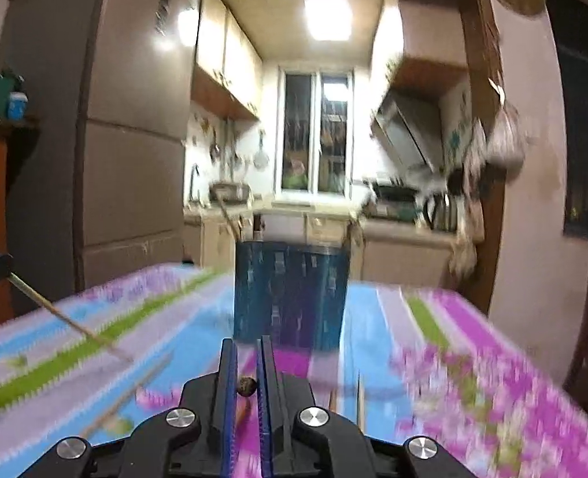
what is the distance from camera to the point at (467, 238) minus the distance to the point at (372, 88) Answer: -159.4 cm
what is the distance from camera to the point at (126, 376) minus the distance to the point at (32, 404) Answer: 9.4 cm
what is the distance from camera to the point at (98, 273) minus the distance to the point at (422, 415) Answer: 58.0 cm
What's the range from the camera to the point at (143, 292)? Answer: 64.1 cm
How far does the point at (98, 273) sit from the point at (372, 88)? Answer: 288.8 cm
